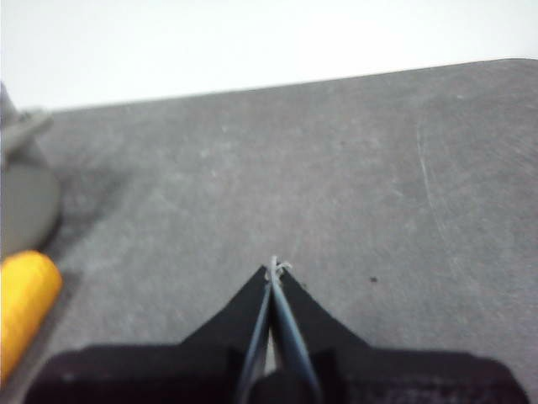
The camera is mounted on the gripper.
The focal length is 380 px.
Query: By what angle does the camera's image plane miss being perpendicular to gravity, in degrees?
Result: about 57°
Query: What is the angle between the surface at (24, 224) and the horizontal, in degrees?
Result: about 89°
